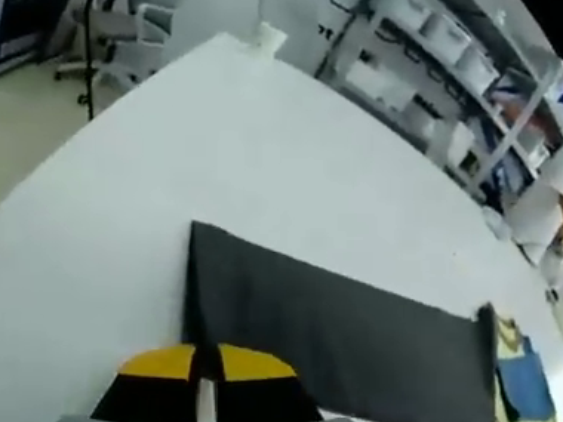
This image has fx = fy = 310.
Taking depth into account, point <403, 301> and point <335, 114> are 463 millimeters apart.
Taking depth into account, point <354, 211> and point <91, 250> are 261 millimeters apart.
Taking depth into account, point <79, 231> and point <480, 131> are 3410 millimeters apart.
